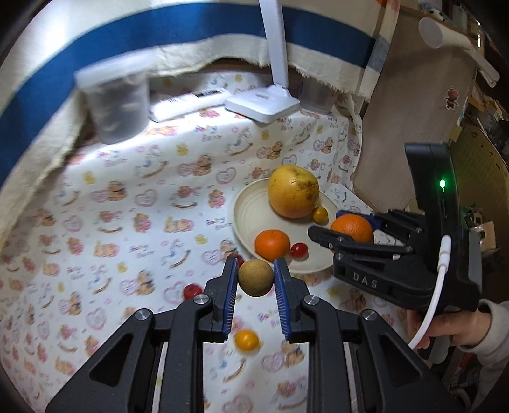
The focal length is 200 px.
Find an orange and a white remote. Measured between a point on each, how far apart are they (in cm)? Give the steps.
Orange: pixel (271, 243), depth ≈ 24.9 cm
White remote: pixel (175, 106), depth ≈ 23.2 cm
Offset in the image plane ≈ 23.1 cm
Depth offset = 24.9 - 23.2 = 1.7 cm
Distance = √(offset in the image plane² + depth offset²) = √(23.1² + 1.7²) = 23.2 cm
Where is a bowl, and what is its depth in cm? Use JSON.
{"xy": [255, 215], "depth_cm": 32.4}
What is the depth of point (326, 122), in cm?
34.0
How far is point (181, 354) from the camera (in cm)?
4.4
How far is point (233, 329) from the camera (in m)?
0.205
